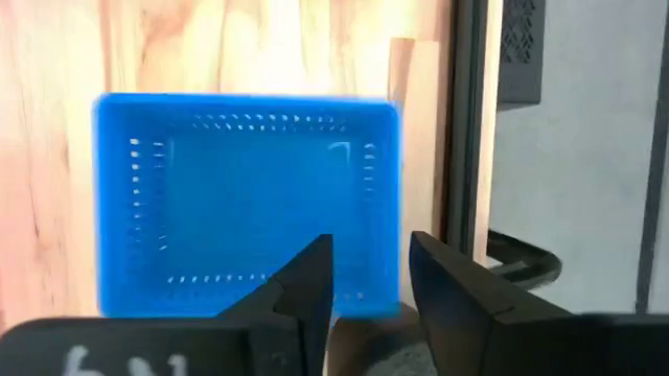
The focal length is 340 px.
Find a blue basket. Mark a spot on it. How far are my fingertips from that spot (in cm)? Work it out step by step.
Where the fingertips would meet: pixel (369, 247), depth: about 10.9 cm
Blue basket: pixel (237, 175), depth: about 24.5 cm
Ahead = object depth - fingertip depth = 24.5 - 10.9 = 13.6 cm
Right of the fingertips: about -8.2 cm
Down from the fingertips: about -2.8 cm
Distance = sqrt(ahead^2 + right^2 + down^2) = sqrt(13.6^2 + (-8.2)^2 + (-2.8)^2) = 16.1 cm
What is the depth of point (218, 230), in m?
0.246
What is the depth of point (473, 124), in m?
0.278
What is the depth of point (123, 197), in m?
0.184
